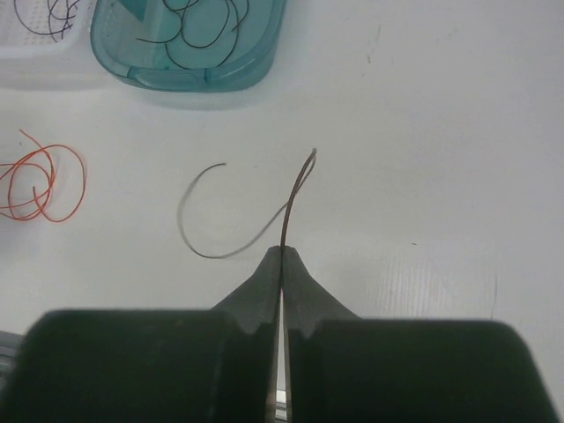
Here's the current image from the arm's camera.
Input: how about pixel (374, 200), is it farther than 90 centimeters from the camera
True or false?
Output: False.
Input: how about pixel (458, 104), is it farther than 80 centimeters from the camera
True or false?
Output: False.
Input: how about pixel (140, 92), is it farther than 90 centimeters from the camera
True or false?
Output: False.
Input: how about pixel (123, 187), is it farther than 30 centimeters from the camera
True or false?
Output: True.
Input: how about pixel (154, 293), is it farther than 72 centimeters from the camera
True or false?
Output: False.
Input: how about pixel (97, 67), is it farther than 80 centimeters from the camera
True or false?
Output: False.
